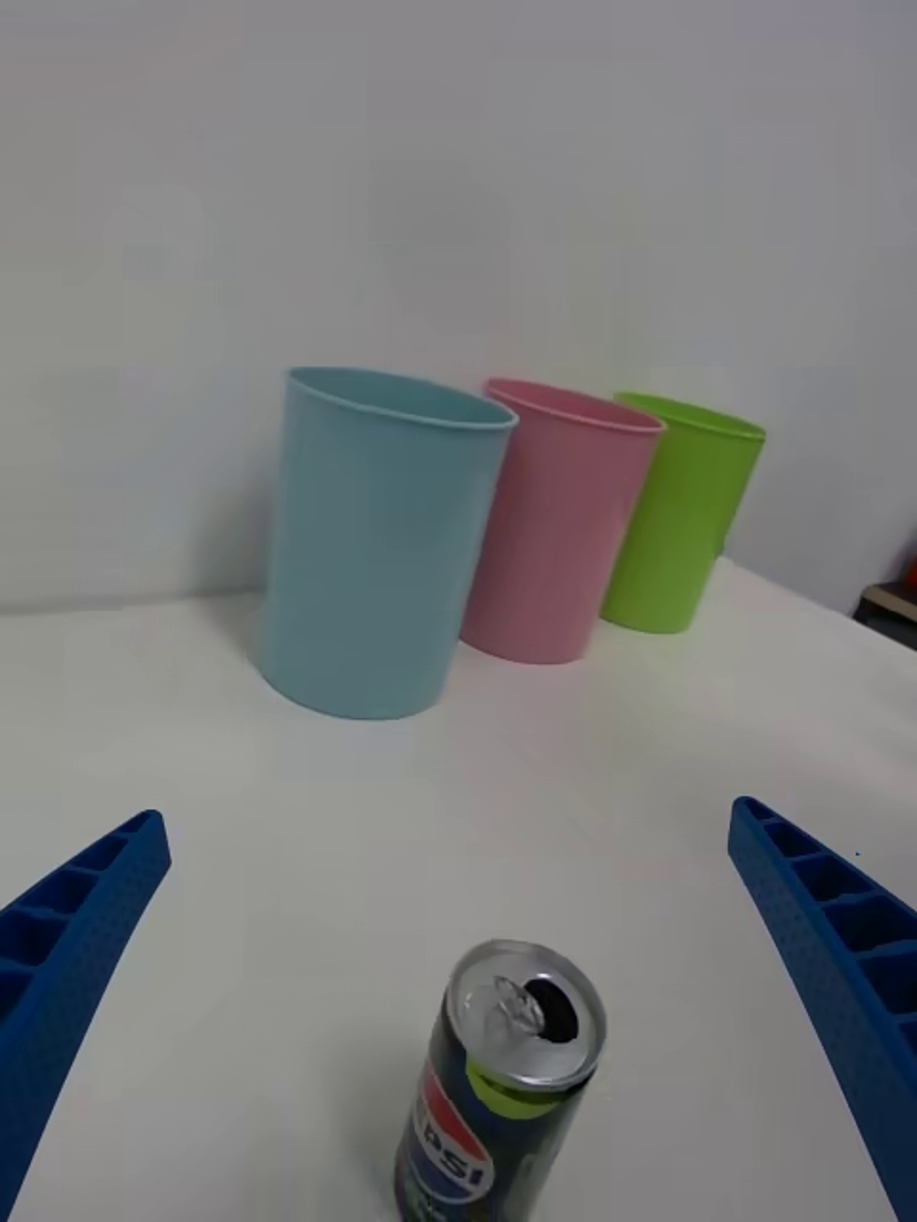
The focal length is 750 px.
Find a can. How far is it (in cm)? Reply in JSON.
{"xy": [501, 1091], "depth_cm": 22.0}
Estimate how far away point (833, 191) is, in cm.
88.0
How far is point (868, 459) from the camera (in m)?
1.227
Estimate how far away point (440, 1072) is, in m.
0.234
